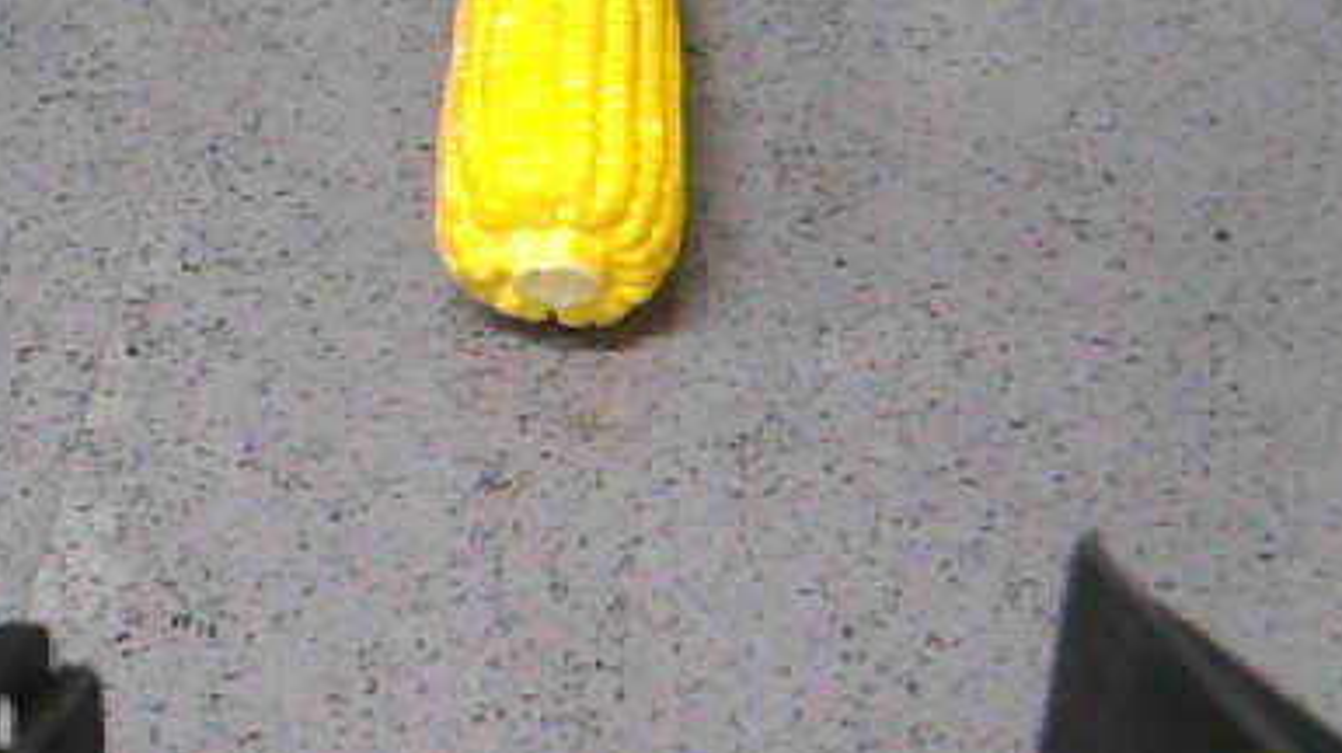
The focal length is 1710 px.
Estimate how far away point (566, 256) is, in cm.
33.2
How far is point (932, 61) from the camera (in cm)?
41.7
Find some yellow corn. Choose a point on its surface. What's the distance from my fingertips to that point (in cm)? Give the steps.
Where the fingertips would meet: at (573, 734), depth ≈ 11.7 cm
Yellow corn: at (559, 214), depth ≈ 33.3 cm
Forward = object depth − fingertip depth = 33.3 − 11.7 = 21.6 cm
Right of the fingertips ≈ 0.3 cm
Down from the fingertips ≈ -4.1 cm
Distance = √(forward² + right² + down²) = √(21.6² + 0.3² + (-4.1)²) = 22.0 cm
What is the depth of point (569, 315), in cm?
34.9
